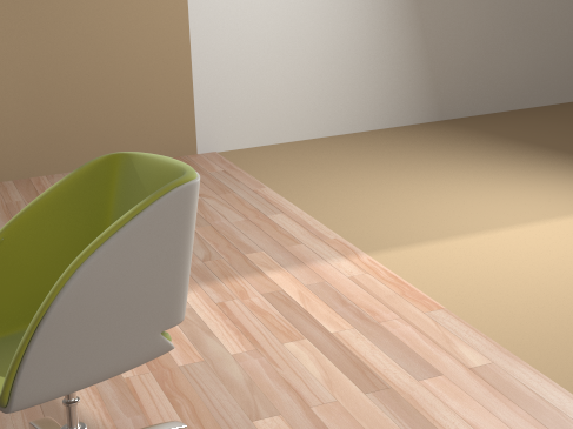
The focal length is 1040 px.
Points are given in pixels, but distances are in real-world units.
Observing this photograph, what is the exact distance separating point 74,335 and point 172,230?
11.9 inches

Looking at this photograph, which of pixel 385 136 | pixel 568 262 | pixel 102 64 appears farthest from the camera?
pixel 385 136

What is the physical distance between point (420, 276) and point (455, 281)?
0.13m

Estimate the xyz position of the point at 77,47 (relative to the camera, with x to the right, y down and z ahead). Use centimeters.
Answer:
(-109, -87, 532)

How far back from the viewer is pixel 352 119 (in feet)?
19.8

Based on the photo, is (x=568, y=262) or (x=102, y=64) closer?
(x=568, y=262)

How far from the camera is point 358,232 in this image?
4.38 metres

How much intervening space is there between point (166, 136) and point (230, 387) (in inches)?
108

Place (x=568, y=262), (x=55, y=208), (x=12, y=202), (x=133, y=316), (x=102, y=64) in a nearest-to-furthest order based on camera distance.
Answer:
(x=133, y=316) < (x=55, y=208) < (x=568, y=262) < (x=12, y=202) < (x=102, y=64)

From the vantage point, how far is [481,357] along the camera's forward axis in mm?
3218

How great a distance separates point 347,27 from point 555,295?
2.67 meters

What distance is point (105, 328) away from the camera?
221 cm

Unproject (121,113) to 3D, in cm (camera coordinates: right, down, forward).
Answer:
(-88, -54, 551)

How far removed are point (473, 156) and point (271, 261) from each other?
1773 mm

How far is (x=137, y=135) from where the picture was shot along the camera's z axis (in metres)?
5.58

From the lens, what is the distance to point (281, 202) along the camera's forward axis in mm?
4809

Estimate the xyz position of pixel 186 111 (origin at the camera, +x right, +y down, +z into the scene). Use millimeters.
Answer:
(-548, -566, 5644)

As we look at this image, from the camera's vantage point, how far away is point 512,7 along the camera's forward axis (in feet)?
20.5

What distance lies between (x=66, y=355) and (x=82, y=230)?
1.41ft

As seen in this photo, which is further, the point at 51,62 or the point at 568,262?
the point at 51,62

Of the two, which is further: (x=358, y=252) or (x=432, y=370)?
(x=358, y=252)

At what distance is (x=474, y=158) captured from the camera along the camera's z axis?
5420mm

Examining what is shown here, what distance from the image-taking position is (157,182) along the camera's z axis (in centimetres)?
242
